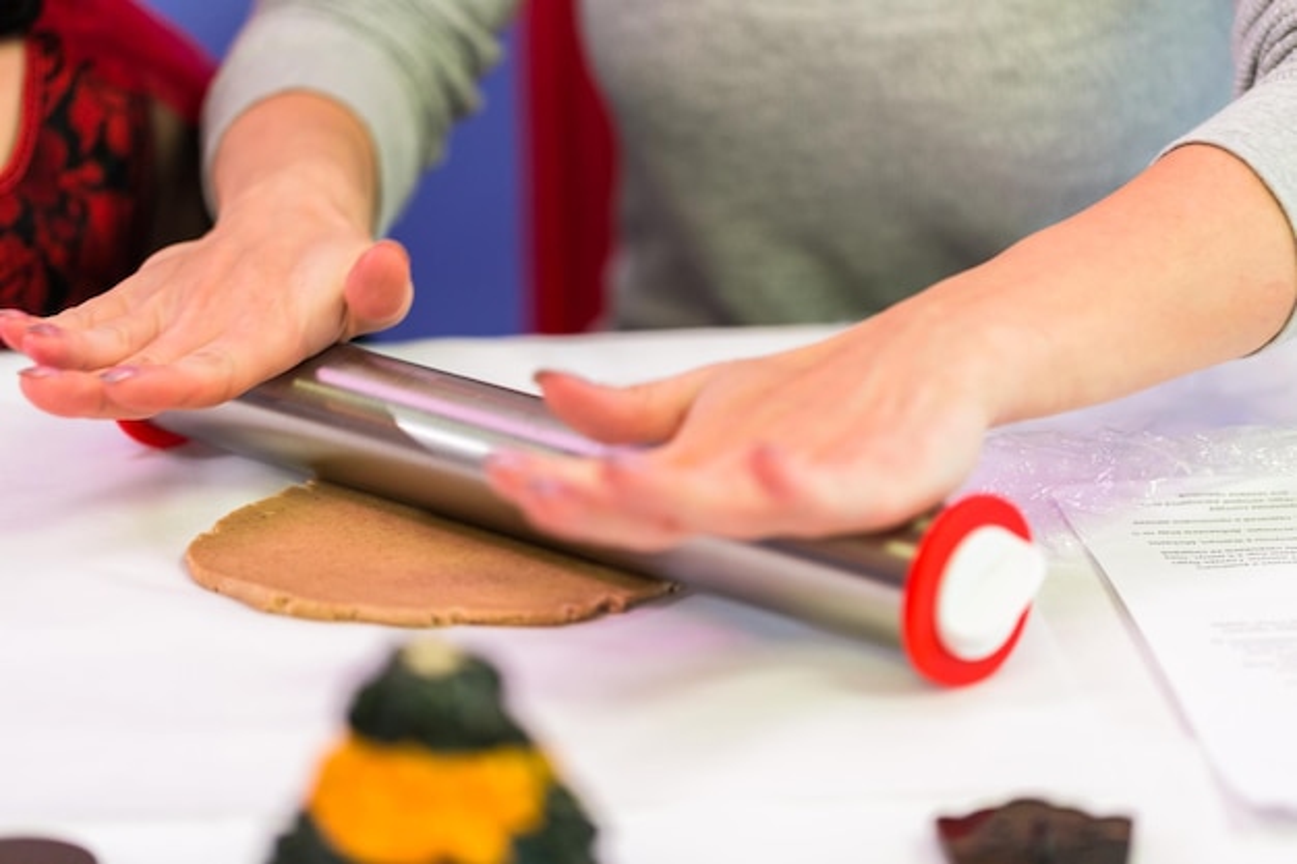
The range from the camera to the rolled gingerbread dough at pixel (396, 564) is nine hundred twenty-four millimetres.
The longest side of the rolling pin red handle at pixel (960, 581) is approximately sixty-five millimetres.
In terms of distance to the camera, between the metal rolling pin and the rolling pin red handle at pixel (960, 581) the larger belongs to the metal rolling pin.
